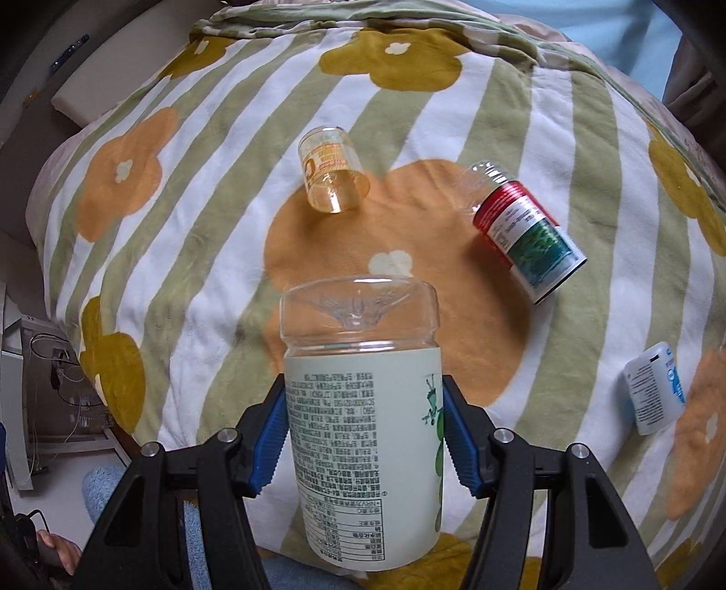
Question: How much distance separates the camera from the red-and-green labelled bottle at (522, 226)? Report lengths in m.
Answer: 0.181m

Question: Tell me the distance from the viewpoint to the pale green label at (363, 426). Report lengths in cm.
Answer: 7.7cm

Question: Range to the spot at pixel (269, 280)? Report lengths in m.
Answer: 0.267m

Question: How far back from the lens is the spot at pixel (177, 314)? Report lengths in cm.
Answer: 26.9cm

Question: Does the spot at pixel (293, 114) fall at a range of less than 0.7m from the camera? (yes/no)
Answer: yes

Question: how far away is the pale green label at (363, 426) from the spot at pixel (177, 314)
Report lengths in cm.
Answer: 29.0cm

